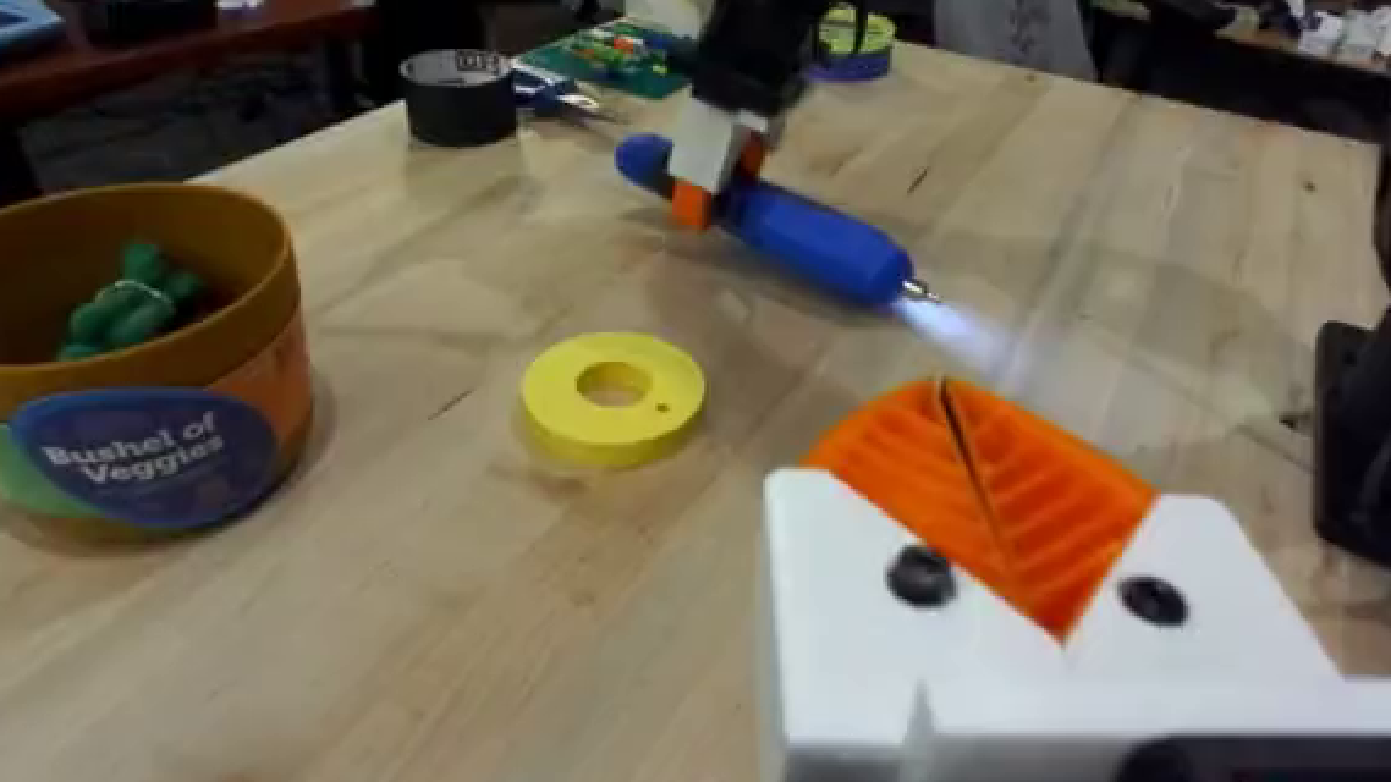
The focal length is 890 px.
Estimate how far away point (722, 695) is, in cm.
31.7
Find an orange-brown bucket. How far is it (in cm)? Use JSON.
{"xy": [140, 438], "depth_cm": 31.6}
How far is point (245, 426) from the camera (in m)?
0.347
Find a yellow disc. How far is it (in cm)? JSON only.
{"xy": [614, 384], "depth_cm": 45.0}
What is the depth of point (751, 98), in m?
0.470
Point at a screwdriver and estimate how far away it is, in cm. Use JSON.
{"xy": [810, 238], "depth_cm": 52.3}
